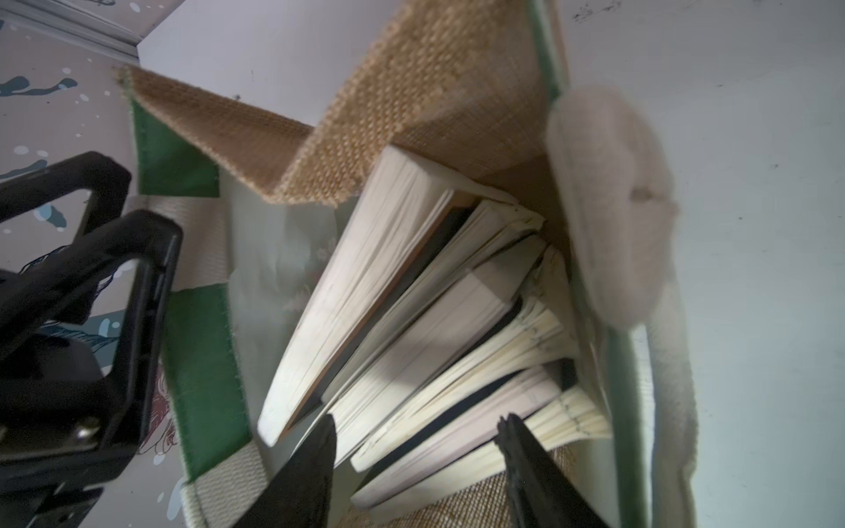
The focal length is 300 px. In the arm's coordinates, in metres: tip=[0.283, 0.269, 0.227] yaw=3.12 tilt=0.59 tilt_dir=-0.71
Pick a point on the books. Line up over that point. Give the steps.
Books: at (365, 274)
Where the gripper would land: (456, 384)
Offset right in the picture ≈ -0.026 m
Offset up in the picture ≈ 0.043 m
Picture right, in the arm's axes = (cos(yaw), sin(yaw)) = (cos(3.12), sin(3.12)) = (-1.000, 0.022)
Picture up, in the arm's axes = (-sin(yaw), cos(yaw)) = (-0.022, -1.000)
Move = offset right × picture right + offset up × picture up = -0.026 × (-1.000, 0.022) + 0.043 × (-0.022, -1.000) = (0.025, -0.044) m
Target = tip + move = (0.283, 0.269) + (0.025, -0.044) = (0.308, 0.225) m
Distance to move = √(0.025² + (-0.044)²) = 0.051 m
Lined up before the move (within 0.02 m)? 0.051 ≥ 0.02, so no
